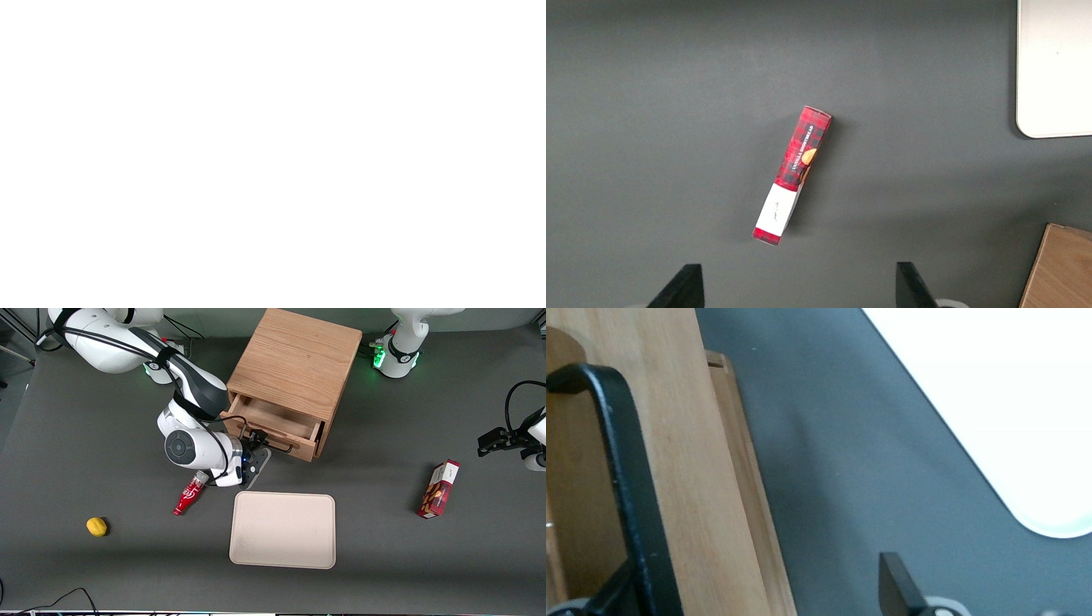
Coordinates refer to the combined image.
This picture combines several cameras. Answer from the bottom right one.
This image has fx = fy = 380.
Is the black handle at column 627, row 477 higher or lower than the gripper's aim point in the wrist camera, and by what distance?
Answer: Up 0.041 m
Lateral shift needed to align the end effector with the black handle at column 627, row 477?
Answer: Left 0.041 m
